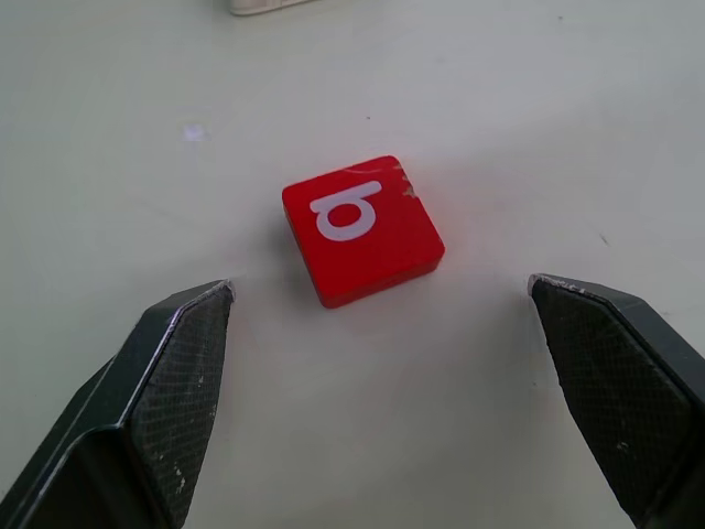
(1) How far away from the viewer does point (665, 471) sit? Tell me briefly.
Solution: Approximately 6.0 centimeters.
(2) Give the depth of point (408, 219) relative to the camera. Tell me briefly.
Solution: The depth is 10.2 centimeters.
(3) Distance, point (345, 337) to point (408, 219)? Tell me briefly.
Solution: Close to 3.1 centimeters.
(4) Looking at this photo, what's the depth of point (651, 428)? Tell me briefly.
Solution: The camera is 6.2 centimeters from point (651, 428).
(5) How much is the distance from point (665, 471) to point (487, 256)? Tell me briefly.
Solution: roughly 5.9 centimeters
(6) Say the depth of point (476, 176). Tell me briefly.
Solution: It's 11.9 centimeters away.
(7) Give me the range from the camera to point (487, 256). Tell me briefly.
Solution: 11.0 centimeters.
